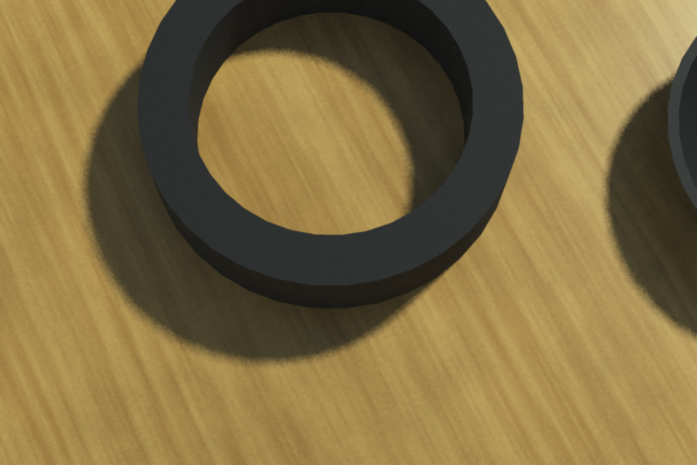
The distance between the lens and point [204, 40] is 34.8 centimetres.
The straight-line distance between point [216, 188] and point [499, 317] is 8.4 centimetres.
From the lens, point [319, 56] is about 37.3 centimetres away.
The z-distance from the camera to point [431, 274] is 34.7 centimetres.
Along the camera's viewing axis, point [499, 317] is 35.0 centimetres out.
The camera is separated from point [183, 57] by 34.7 centimetres.
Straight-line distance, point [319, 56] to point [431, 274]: 7.5 centimetres.
